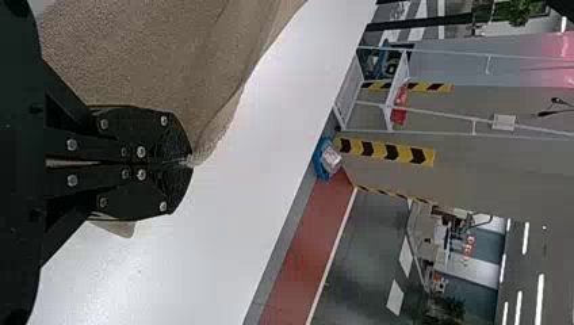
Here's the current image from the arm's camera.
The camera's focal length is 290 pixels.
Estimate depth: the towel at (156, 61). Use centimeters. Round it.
roughly 29 cm
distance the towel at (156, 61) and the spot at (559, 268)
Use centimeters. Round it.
roughly 801 cm
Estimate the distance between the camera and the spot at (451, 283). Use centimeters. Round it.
roughly 1264 cm
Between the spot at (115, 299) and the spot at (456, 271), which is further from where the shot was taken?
the spot at (456, 271)
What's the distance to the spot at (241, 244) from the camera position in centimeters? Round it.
roughly 43 cm
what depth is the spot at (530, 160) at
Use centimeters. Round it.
roughly 178 cm
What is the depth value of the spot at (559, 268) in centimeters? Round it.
roughly 575 cm
